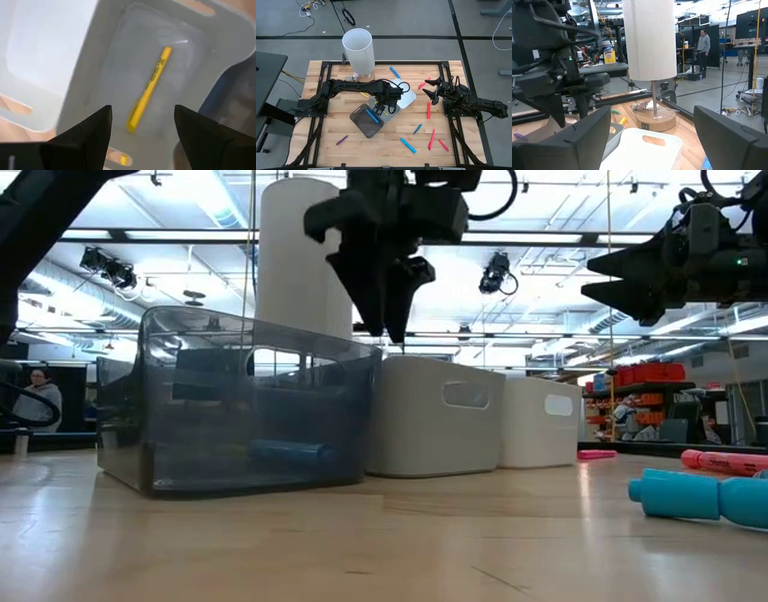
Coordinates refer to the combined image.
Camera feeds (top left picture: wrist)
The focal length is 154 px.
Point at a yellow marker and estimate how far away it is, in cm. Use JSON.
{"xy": [148, 90], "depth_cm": 21.8}
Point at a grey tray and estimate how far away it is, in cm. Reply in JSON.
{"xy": [96, 71], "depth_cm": 20.6}
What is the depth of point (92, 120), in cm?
7.9
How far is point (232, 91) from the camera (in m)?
0.217
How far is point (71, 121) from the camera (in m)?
0.193
